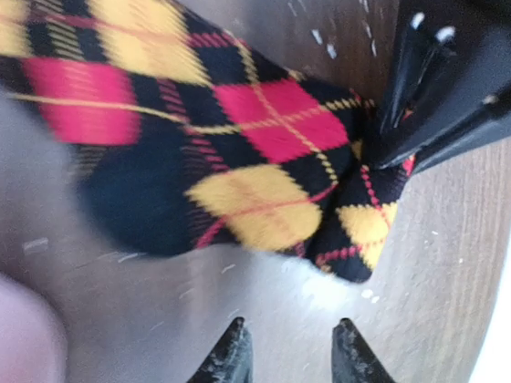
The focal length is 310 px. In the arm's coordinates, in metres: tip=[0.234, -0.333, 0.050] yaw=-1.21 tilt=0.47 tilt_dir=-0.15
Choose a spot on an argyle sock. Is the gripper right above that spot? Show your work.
Argyle sock: pixel (209, 145)
Going straight down, the gripper lands at: (270, 289)
Error right in the picture: about -0.026 m
Error up in the picture: about 0.062 m
Picture right, in the arm's axes = (cos(yaw), sin(yaw)) = (cos(-1.21), sin(-1.21)) = (0.353, -0.936)
Picture up, in the arm's axes = (-sin(yaw), cos(yaw)) = (0.936, 0.353)
Move = error right * picture right + error up * picture up = -0.026 * (0.353, -0.936) + 0.062 * (0.936, 0.353) = (0.049, 0.046) m
New position = tip + move = (0.234, -0.333) + (0.049, 0.046) = (0.283, -0.287) m
Length of the move = sqrt(0.049^2 + 0.046^2) = 0.067 m
Lined up (within 0.02 m)? 0.067 >= 0.02, so no
